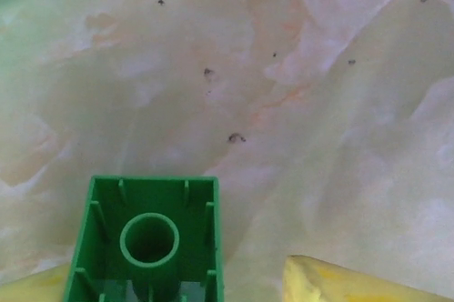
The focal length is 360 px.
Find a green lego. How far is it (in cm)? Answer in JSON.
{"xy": [146, 270], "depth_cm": 7.5}
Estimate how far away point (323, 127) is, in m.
0.096
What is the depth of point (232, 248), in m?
0.098
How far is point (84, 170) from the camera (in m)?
0.098
